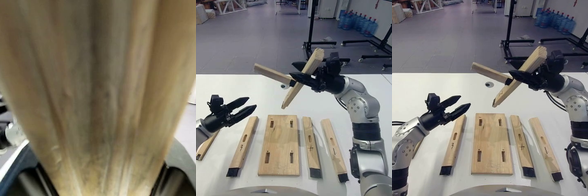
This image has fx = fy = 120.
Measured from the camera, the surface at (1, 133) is 330 mm away.
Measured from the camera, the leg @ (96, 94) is 43 mm away.
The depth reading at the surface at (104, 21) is 36 mm.
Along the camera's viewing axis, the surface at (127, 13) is 34 mm out.
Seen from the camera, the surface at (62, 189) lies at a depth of 61 mm.
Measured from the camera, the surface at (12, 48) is 39 mm away.
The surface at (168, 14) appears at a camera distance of 35 mm.
